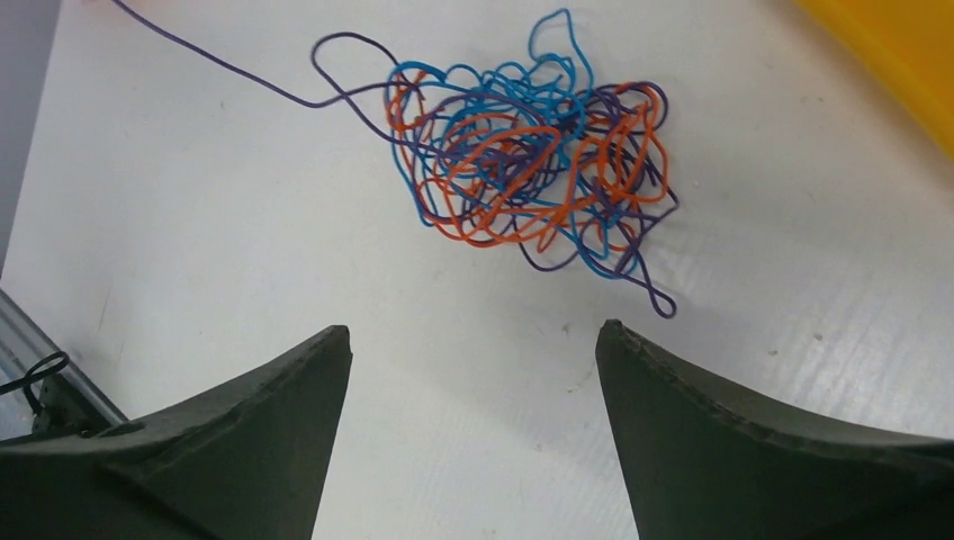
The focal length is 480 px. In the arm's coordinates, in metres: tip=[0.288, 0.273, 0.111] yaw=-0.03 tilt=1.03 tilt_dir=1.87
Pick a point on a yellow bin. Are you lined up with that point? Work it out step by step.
Yellow bin: pixel (896, 33)
Going straight down, the gripper lands at: (564, 317)
Offset right in the image ≈ 0.120 m
Offset up in the image ≈ 0.090 m
Image right, in the arm's axes = (cos(yaw), sin(yaw)) = (cos(-0.03), sin(-0.03)) = (1.000, -0.030)
Image up, in the arm's axes = (-sin(yaw), cos(yaw)) = (0.030, 1.000)
Move = offset right · image right + offset up · image up = 0.120 · (1.000, -0.030) + 0.090 · (0.030, 1.000) = (0.123, 0.086) m
New position = tip + move = (0.288, 0.273) + (0.123, 0.086) = (0.411, 0.359) m
Distance to move = √(0.123² + 0.086²) = 0.150 m
Lined up (within 0.02 m)? 0.150 ≥ 0.02, so no
